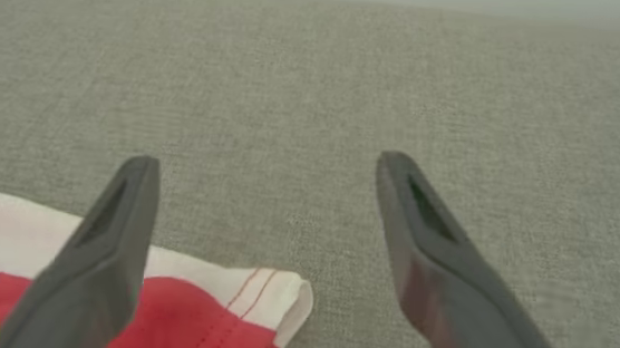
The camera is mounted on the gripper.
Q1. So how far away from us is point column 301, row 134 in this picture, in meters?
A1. About 0.220 m.

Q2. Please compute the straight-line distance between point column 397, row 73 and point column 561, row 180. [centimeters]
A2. About 8.4 cm.

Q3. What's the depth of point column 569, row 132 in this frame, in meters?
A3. About 0.225 m.

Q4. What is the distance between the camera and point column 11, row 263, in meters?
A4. About 0.163 m.

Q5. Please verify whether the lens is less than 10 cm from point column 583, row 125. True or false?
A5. False.

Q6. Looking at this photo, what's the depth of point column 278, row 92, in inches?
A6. About 9.4 in.

